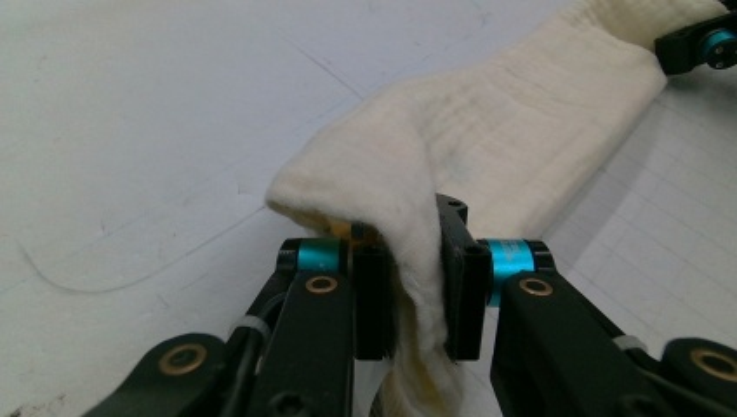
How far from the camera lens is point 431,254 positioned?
0.292 ft

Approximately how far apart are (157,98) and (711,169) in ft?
0.881

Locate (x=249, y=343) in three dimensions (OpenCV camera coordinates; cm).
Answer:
(-2.0, 2.2, 6.3)

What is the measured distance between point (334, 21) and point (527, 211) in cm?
16.4

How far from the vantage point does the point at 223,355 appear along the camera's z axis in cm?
5.8

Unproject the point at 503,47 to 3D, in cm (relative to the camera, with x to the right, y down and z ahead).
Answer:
(7.6, -9.1, 21.3)

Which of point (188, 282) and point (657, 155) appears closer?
point (188, 282)

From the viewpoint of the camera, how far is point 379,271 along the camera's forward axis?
0.266 feet

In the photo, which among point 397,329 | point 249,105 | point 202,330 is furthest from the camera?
point 249,105

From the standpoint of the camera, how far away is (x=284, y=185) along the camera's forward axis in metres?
0.100

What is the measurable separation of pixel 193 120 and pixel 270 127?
34mm

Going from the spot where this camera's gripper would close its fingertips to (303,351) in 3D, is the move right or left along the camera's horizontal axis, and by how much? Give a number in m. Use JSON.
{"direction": "left", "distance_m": 0.019}

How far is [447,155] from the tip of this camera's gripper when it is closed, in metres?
0.064

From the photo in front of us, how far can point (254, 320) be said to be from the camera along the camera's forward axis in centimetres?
6.8

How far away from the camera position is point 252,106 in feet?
0.580

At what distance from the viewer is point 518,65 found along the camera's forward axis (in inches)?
8.02

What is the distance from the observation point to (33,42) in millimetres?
188

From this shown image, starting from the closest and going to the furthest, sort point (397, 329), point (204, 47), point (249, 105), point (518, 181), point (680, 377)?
point (680, 377), point (397, 329), point (518, 181), point (249, 105), point (204, 47)

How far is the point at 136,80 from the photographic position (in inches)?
7.05

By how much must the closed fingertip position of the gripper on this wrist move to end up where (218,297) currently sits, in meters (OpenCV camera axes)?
(-0.059, 0.022, 0.009)

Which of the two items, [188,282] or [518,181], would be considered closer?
[188,282]

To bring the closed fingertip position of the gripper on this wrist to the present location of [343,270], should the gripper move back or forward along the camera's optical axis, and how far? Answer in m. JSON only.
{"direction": "back", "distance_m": 0.031}

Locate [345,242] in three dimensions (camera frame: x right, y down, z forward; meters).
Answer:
(-0.005, 0.008, 0.087)

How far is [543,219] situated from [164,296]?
13.8 cm

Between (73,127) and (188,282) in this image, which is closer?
(188,282)

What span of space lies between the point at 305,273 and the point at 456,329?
3.6cm
